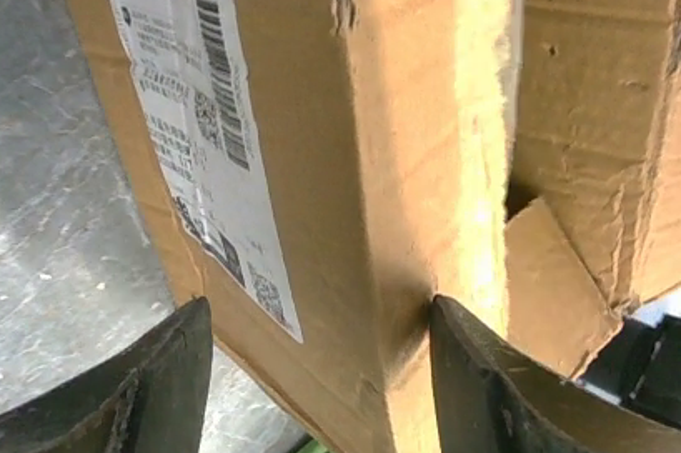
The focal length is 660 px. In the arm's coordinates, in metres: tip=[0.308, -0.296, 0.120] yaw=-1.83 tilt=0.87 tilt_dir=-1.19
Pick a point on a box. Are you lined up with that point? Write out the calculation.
Box: at (315, 35)
Where the gripper would land, going straight down: (318, 315)
Offset right in the image ≈ -0.015 m
Offset up in the image ≈ 0.063 m
Image right, in the arm's axes = (cos(yaw), sin(yaw)) = (cos(-1.83), sin(-1.83)) = (-0.256, -0.967)
Image up, in the arm's axes = (-sin(yaw), cos(yaw)) = (0.967, -0.256)
Move = offset right × image right + offset up × image up = -0.015 × (-0.256, -0.967) + 0.063 × (0.967, -0.256) = (0.065, -0.002) m
Target = tip + move = (0.308, -0.296) + (0.065, -0.002) = (0.373, -0.298) m
Distance to move = √(0.065² + (-0.002)²) = 0.065 m
Lined up (within 0.02 m)? 0.065 ≥ 0.02, so no
